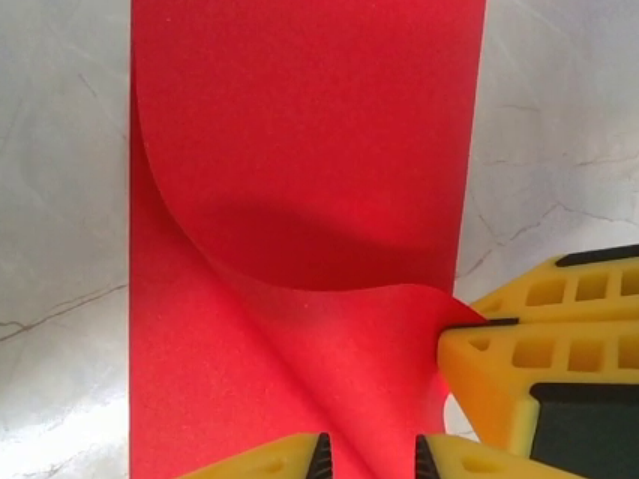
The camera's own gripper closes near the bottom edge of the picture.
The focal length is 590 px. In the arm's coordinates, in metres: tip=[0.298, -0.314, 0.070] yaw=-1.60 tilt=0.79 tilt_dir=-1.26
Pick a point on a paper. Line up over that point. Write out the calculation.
Paper: at (300, 104)
Spot straight below the gripper: (213, 368)
Error right in the picture: about 0.024 m
Error up in the picture: about 0.056 m
Picture right, in the arm's axes = (cos(yaw), sin(yaw)) = (cos(-1.60), sin(-1.60)) = (-0.029, -1.000)
Picture up, in the arm's axes = (-sin(yaw), cos(yaw)) = (1.000, -0.029)
Move = error right * picture right + error up * picture up = 0.024 * (-0.029, -1.000) + 0.056 * (1.000, -0.029) = (0.055, -0.026) m
New position = tip + move = (0.298, -0.314) + (0.055, -0.026) = (0.353, -0.340) m
Length of the move = sqrt(0.055^2 + (-0.026)^2) = 0.061 m
Lined up to begin with (within 0.02 m)? 0.061 >= 0.02, so no
